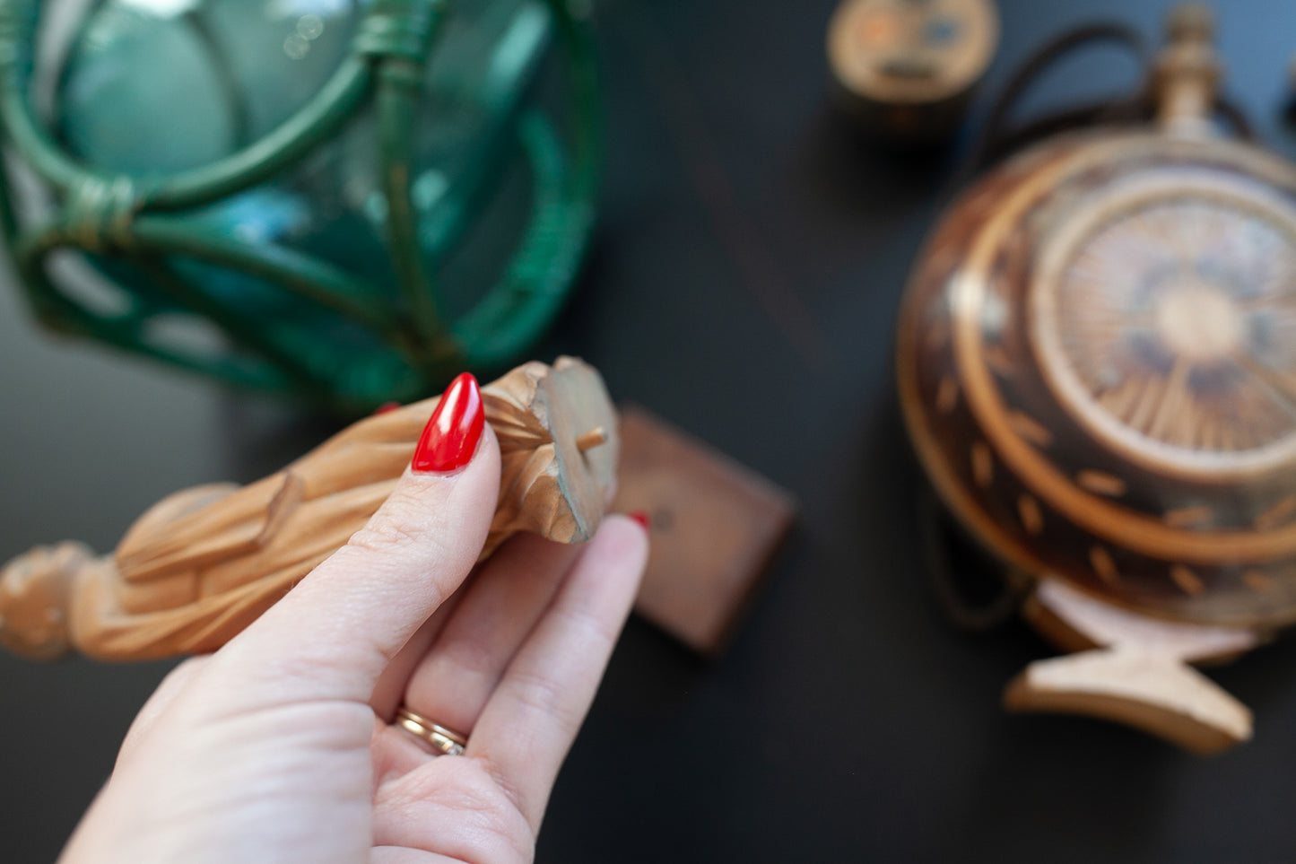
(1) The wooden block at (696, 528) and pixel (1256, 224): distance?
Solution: 14.5 centimeters
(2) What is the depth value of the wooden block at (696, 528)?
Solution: 23.3 centimeters
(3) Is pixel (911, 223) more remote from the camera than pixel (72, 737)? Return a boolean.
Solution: true
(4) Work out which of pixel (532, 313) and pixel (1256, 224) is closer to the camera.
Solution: pixel (1256, 224)
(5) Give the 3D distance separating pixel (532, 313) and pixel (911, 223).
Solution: 12.6 centimeters
